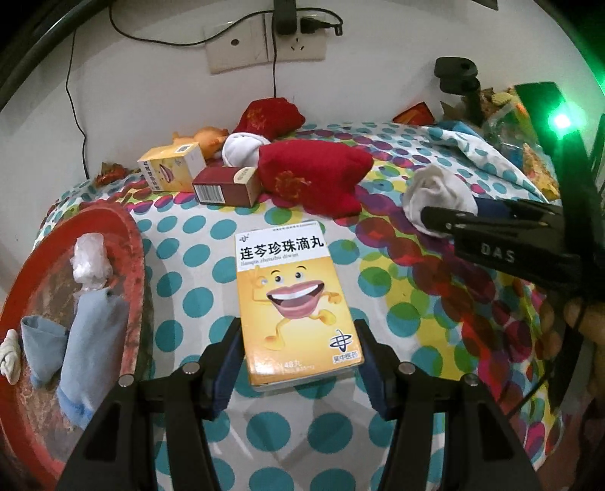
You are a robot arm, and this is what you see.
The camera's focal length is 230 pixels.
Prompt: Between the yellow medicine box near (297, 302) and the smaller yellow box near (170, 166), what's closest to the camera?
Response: the yellow medicine box

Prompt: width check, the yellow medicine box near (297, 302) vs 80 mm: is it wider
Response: no

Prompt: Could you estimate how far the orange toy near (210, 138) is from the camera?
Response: 249 mm

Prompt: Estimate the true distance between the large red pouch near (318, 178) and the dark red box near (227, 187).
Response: 82 mm

